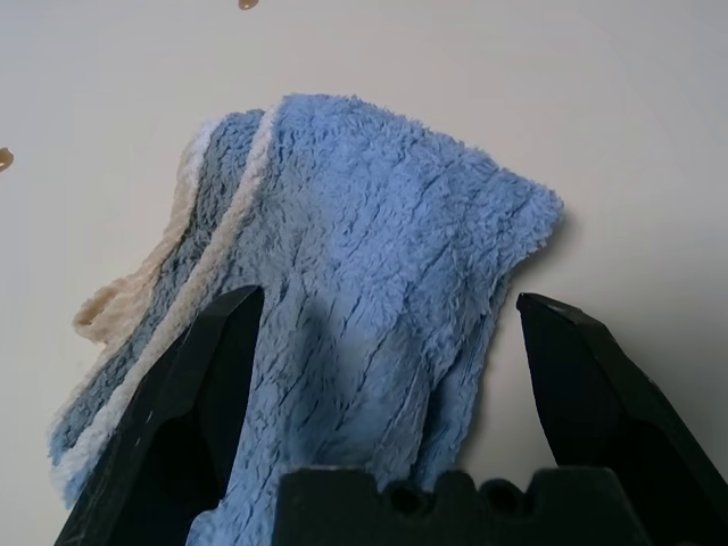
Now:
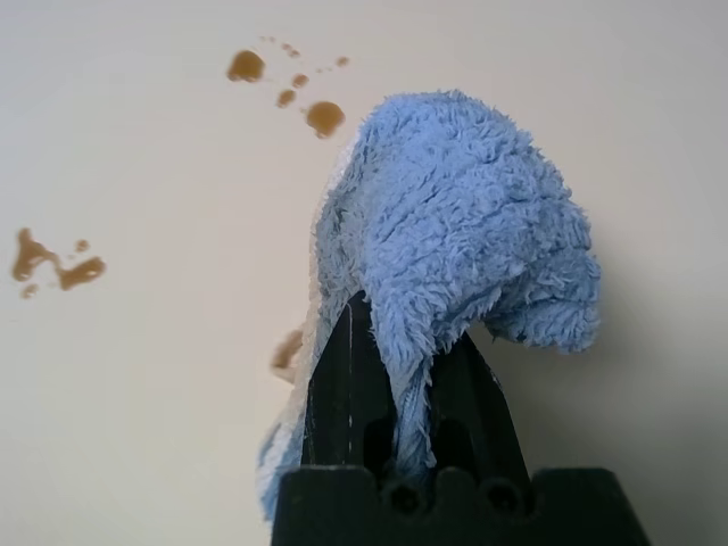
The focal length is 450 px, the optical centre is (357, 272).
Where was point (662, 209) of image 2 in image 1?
[596, 62]
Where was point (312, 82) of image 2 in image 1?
out of view
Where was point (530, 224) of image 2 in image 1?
moved
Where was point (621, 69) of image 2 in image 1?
out of view
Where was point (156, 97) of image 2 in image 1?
out of view
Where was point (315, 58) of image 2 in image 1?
out of view
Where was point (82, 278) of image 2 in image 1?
out of view
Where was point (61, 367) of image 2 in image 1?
out of view
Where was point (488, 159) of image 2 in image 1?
moved
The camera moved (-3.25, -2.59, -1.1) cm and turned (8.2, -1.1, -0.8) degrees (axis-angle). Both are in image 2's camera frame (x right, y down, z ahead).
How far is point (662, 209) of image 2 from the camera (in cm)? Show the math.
Match in image 1: (596, 62)
Lens distortion: small
With the camera's turn undone = (596, 62) rotated by (-8.2, 1.1, 0.8) degrees = (596, 138)
Disparity in y = 138 - 209 = -71 px
Pixels from centre = 138 - 272 = -134 px
Depth = (focal length * move down - pixels from centre * move ahead) / disparity = (450 * (-2.59) - (-134) * (-1.1)) / (-71) = (-1165.5 - 147.4) / (-71) = -1312.9 / (-71) = 18.5 cm
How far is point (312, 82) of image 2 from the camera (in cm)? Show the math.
Match in image 1: out of view, so can't triangulate
Estimated depth ~ 26.8 cm
